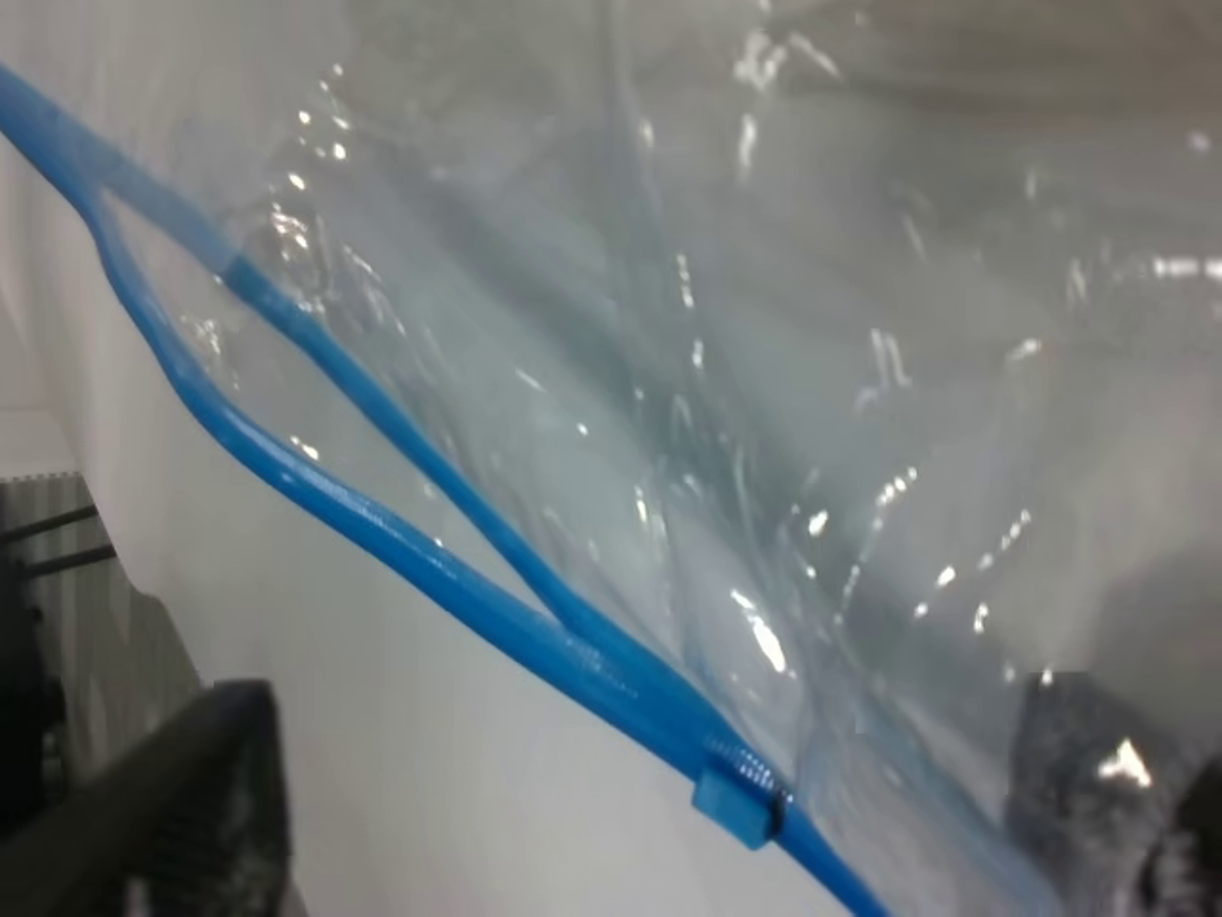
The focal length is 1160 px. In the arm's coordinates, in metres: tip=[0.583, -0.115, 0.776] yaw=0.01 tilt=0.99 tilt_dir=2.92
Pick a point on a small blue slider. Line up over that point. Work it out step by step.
Small blue slider: pixel (736, 805)
Going straight down, the gripper lands at: (935, 656)
Offset right in the picture: about -0.008 m
Offset up in the picture: about -0.016 m
Picture right, in the arm's axes = (cos(yaw), sin(yaw)) = (cos(0.01), sin(0.01)) = (1.000, 0.010)
Picture up, in the arm's axes = (-sin(yaw), cos(yaw)) = (-0.010, 1.000)
Move = offset right * picture right + offset up * picture up = -0.008 * (1.000, 0.010) + (-0.016) * (-0.010, 1.000) = (-0.008, -0.016) m
Goal = tip + move = (0.583, -0.115) + (-0.008, -0.016) = (0.575, -0.131) m
Length of the move = sqrt((-0.008)^2 + (-0.016)^2) = 0.018 m
Already lined up (within 0.02 m)? 0.018 < 0.02, so yes
